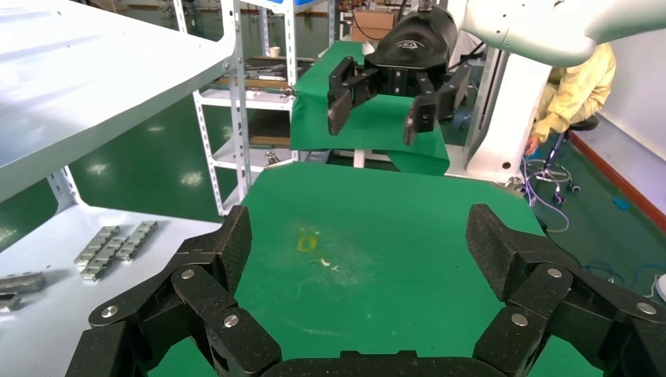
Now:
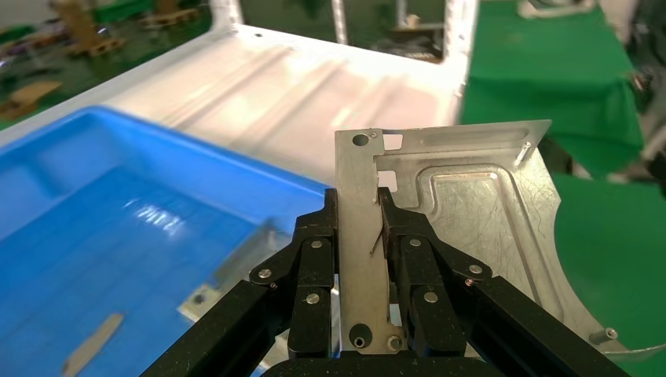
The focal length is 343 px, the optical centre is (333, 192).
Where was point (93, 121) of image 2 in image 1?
out of view
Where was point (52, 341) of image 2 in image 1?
out of view
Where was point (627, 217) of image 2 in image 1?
[368, 200]
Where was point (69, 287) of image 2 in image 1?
out of view
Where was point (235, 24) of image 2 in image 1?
out of view
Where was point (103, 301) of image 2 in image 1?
out of view
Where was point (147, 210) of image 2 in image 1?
out of view
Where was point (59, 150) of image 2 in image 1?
out of view
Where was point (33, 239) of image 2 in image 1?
out of view
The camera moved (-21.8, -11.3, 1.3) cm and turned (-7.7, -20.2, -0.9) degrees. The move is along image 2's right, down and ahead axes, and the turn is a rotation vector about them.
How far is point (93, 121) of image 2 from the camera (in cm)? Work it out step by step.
Same point in image 1: out of view, so can't triangulate
Estimated depth ≈ 42.0 cm
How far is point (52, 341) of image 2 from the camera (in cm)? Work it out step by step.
Same point in image 1: out of view, so can't triangulate
Estimated depth ≈ 30.5 cm
